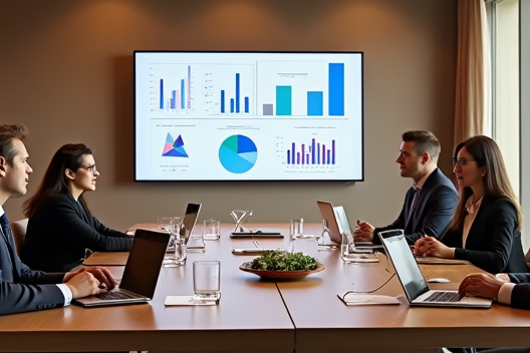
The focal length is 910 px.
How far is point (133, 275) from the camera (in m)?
2.957
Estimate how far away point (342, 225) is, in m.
4.695
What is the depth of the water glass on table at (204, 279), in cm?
290.4
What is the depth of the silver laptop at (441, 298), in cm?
285.7
